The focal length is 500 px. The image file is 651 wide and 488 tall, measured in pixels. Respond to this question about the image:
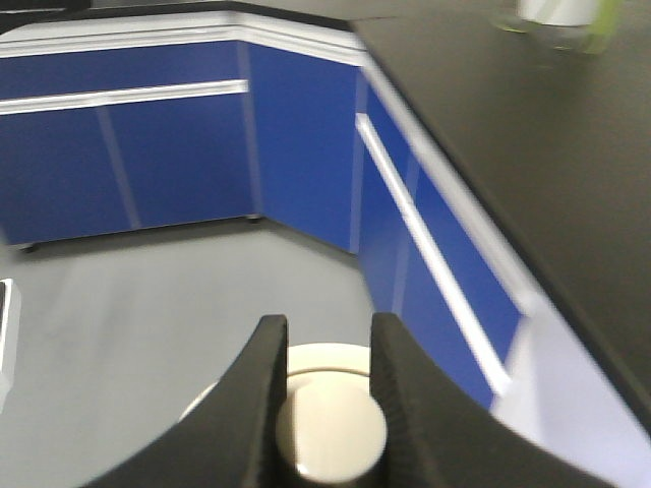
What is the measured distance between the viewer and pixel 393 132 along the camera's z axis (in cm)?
99.2

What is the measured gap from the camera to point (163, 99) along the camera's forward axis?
141.2cm

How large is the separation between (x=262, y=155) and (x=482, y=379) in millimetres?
1063

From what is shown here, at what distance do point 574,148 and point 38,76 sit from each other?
1.285m

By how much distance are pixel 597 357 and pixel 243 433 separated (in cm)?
39.3

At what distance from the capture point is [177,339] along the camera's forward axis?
133.2cm

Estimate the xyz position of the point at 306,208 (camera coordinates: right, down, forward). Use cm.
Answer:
(-5.9, -5.6, 157.9)

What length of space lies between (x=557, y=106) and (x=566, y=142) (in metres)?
0.122

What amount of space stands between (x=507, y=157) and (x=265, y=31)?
860 mm

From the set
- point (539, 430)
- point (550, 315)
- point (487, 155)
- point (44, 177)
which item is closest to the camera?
point (550, 315)

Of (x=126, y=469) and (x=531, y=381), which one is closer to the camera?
(x=126, y=469)

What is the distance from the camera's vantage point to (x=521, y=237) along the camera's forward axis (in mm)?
501

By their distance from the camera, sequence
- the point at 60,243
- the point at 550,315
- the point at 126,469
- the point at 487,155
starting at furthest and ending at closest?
the point at 60,243
the point at 487,155
the point at 550,315
the point at 126,469

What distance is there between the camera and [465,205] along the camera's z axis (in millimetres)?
623

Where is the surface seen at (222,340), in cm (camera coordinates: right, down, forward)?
(-27.3, 30.1, 133.2)

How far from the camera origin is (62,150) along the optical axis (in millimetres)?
1435

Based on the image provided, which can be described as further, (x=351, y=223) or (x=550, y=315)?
(x=351, y=223)

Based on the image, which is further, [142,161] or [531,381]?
[142,161]

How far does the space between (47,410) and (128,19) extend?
96.2 cm

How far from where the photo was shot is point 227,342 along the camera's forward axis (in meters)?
1.326

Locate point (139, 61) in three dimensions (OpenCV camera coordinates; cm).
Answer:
(-49.2, -43.9, 134.3)

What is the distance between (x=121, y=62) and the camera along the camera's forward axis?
133.5cm

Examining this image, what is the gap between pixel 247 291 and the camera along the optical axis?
4.857ft
